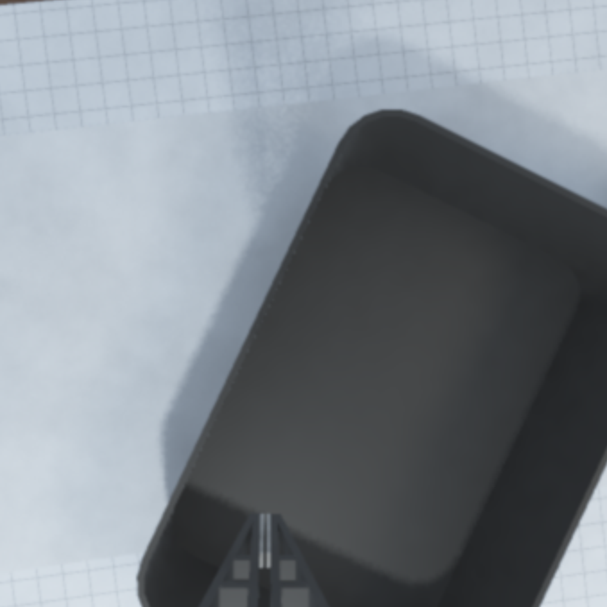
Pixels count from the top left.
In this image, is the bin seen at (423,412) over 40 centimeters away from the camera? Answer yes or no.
No.
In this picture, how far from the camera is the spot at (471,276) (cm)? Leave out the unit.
22.8
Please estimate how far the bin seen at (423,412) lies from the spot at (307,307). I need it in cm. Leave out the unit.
9.1
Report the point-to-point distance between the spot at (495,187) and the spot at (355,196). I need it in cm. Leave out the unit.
6.9
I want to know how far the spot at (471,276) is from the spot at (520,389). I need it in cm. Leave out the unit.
7.1
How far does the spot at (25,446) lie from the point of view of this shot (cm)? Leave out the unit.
19.4
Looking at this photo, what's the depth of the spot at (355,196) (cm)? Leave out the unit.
22.3
